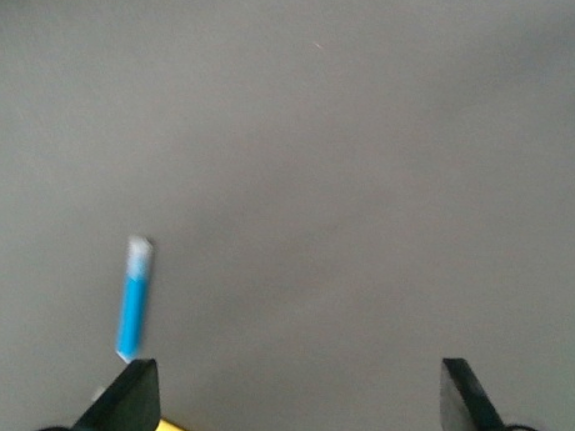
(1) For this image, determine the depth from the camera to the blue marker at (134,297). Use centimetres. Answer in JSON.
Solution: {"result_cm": 45.5}
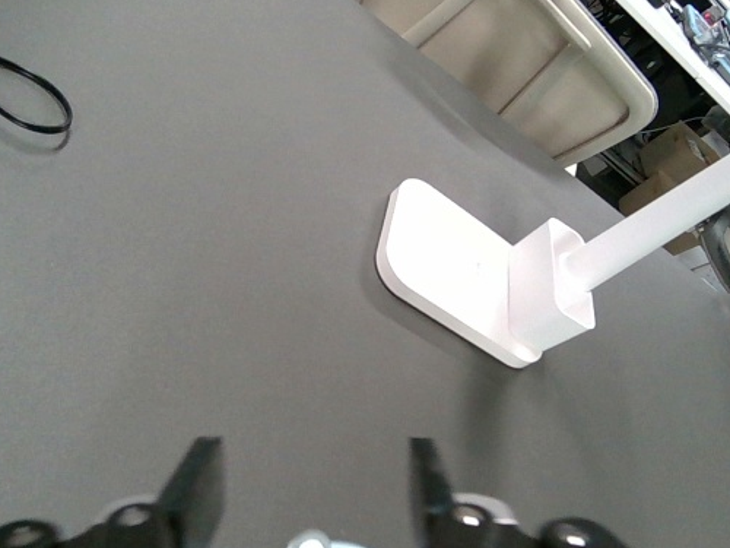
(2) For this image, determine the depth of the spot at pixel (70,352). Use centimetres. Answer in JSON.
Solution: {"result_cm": 26.4}
